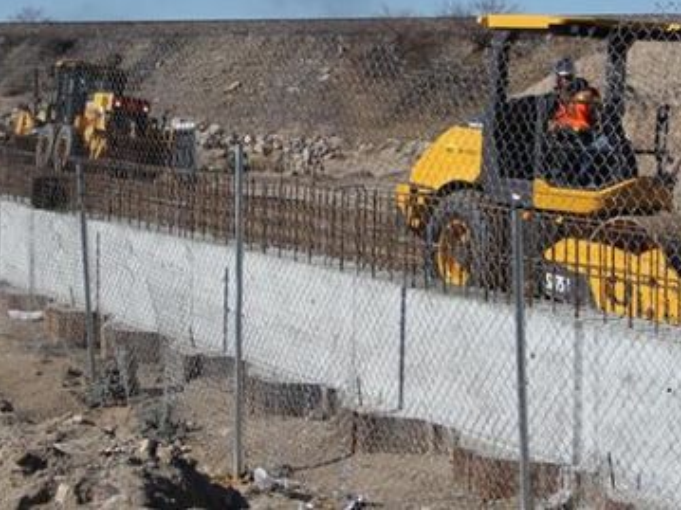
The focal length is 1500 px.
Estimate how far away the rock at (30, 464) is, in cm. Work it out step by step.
Edge pixels: (14, 463), (47, 463)
Real span ~ 17.9 cm
Span in the image = 47 - 14 = 33 px
Depth = focal length * real span / span in the image = 1500 * 17.9 / 33 = 813.6 cm
